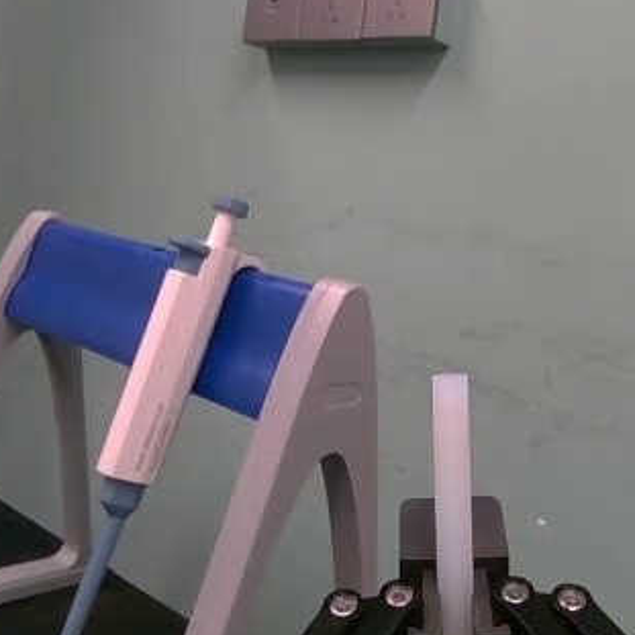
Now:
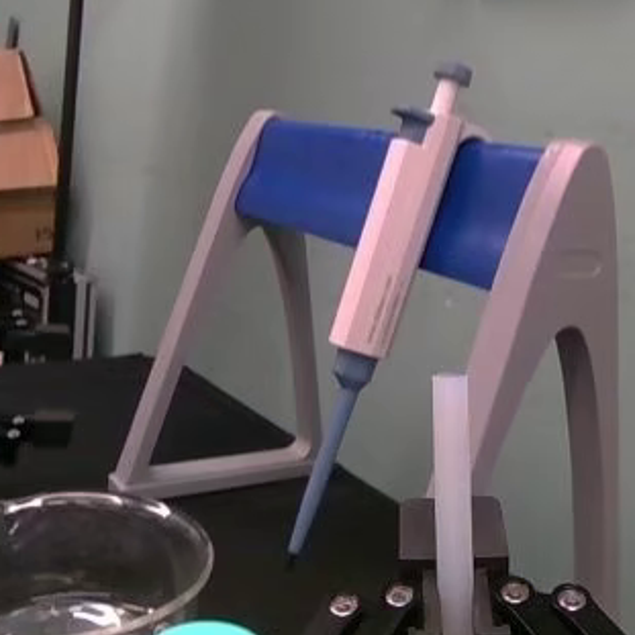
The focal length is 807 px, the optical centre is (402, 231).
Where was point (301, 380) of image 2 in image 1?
[70, 485]
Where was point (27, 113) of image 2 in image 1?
out of view
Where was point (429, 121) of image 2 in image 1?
[205, 253]
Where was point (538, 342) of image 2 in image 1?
[300, 470]
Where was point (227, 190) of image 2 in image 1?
out of view
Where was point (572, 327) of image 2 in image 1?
[334, 453]
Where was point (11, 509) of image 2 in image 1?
out of view
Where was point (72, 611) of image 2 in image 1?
out of view
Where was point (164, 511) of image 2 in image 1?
out of view
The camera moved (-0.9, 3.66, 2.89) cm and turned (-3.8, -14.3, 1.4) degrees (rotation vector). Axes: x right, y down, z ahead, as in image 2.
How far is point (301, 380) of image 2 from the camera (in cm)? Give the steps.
Same point in image 1: (70, 485)
Lens distortion: small
Without the rotation = (70, 485) rotated by (3.8, 14.3, -1.4) degrees = (296, 418)
Disparity in y = 418 − 380 = 38 px
Pixels from centre = 418 − 231 = 187 px
Depth = (focal length × move down − pixels from centre × move ahead) / disparity = (807 × 3.66 − 187 × 2.89) / 38 = (2953.62 − 540.43) / 38 = 2413.19 / 38 = 63.5 cm
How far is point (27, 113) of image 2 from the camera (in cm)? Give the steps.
Same point in image 1: out of view, so can't triangulate
Depth ≈ 177.8 cm
